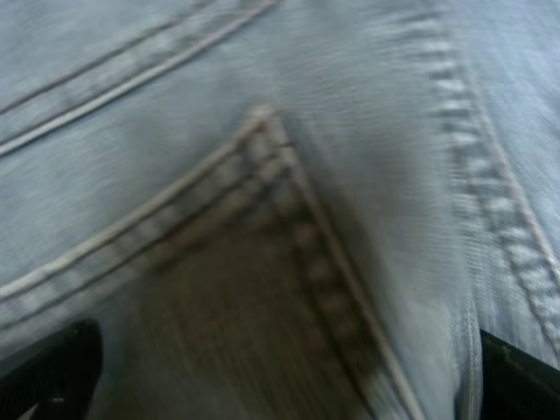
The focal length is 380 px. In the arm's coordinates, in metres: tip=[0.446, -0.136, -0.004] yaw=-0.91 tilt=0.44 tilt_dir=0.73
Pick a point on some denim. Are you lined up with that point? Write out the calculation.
Denim: at (231, 175)
Going straight down, the gripper lands at: (278, 337)
Offset right in the image: about -0.014 m
Offset up in the image: about 0.042 m
Image right, in the arm's axes = (cos(yaw), sin(yaw)) = (cos(-0.91), sin(-0.91)) = (0.614, -0.790)
Image up, in the arm's axes = (-sin(yaw), cos(yaw)) = (0.790, 0.614)
Move = offset right * image right + offset up * image up = -0.014 * (0.614, -0.790) + 0.042 * (0.790, 0.614) = (0.025, 0.037) m
New position = tip + move = (0.446, -0.136) + (0.025, 0.037) = (0.471, -0.099) m
Distance to move = sqrt(0.025^2 + 0.037^2) = 0.045 m
Lined up (within 0.02 m)? 0.045 >= 0.02, so no
